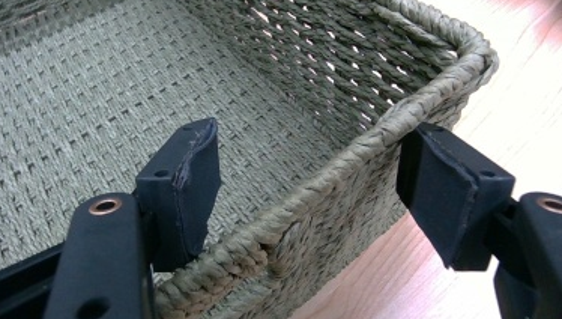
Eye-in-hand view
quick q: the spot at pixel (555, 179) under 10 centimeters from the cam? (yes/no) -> no
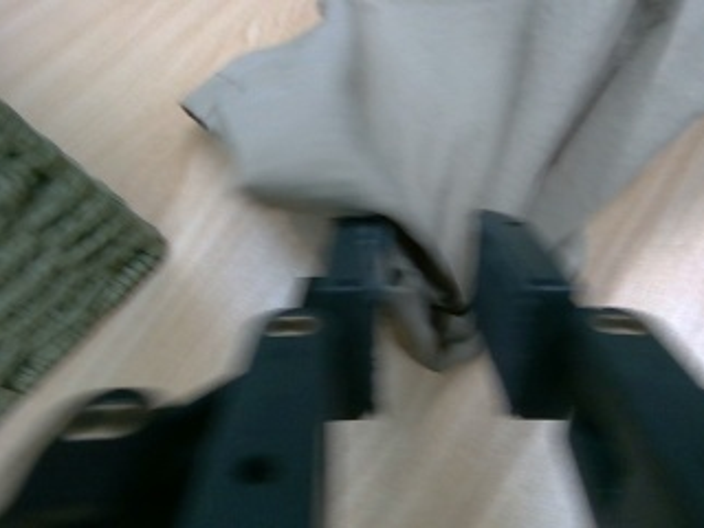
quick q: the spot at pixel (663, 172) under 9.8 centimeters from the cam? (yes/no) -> no
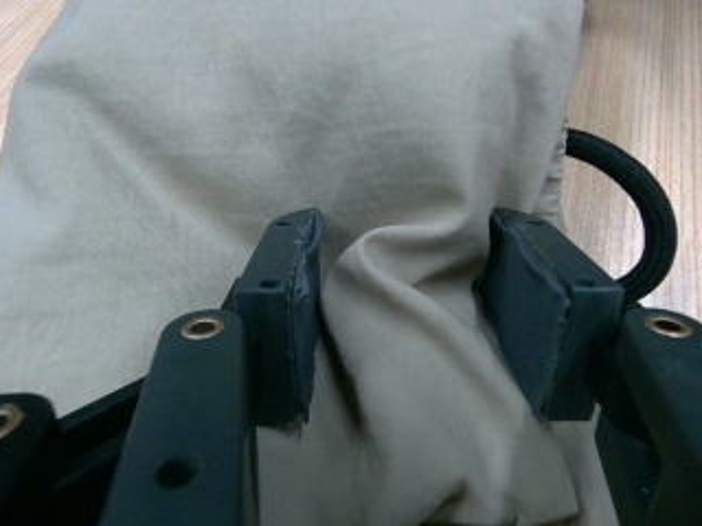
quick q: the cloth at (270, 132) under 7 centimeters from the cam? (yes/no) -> no
